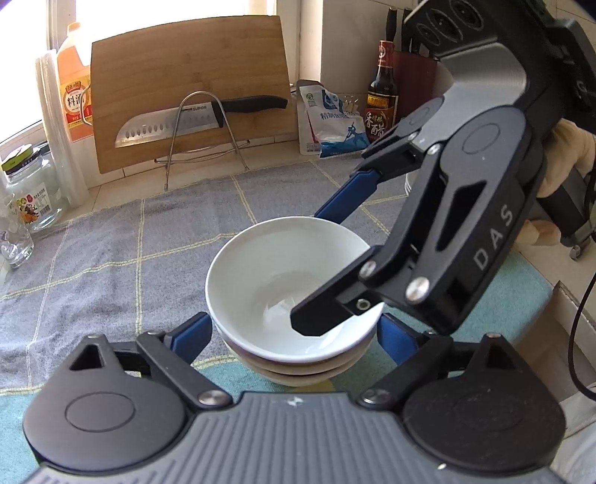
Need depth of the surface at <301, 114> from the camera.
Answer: Approx. 509 millimeters.
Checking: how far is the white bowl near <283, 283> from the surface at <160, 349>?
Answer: Approx. 113 millimeters.
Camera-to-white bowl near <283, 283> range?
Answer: Approx. 191 millimeters.
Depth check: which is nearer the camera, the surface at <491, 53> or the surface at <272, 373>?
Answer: The surface at <491, 53>.
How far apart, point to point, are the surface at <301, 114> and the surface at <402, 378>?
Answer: Approx. 537 millimeters.
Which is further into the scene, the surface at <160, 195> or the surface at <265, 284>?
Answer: The surface at <160, 195>.
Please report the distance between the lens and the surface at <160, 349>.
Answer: Approx. 86 millimeters.
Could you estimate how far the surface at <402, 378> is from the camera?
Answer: Approx. 68 millimeters.
